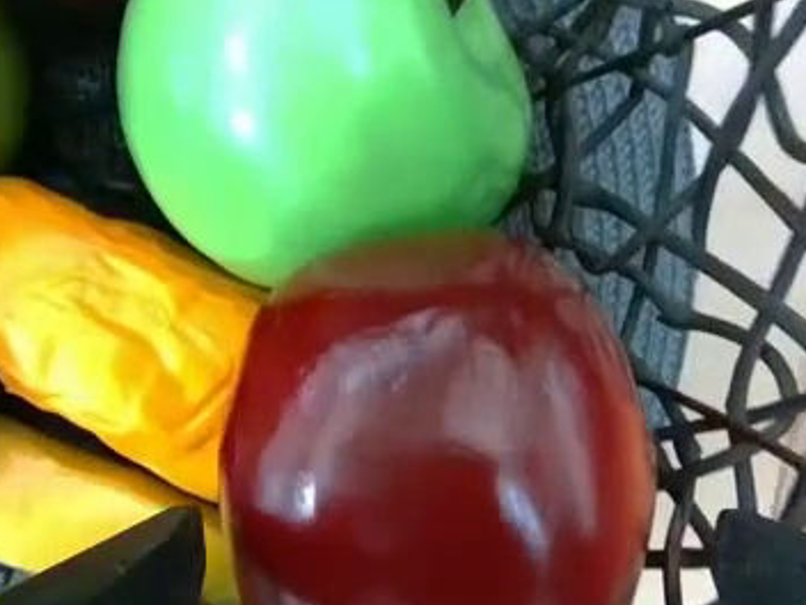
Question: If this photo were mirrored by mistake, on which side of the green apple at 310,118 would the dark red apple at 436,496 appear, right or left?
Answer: left

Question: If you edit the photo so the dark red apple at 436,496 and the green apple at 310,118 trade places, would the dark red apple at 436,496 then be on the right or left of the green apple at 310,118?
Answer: left

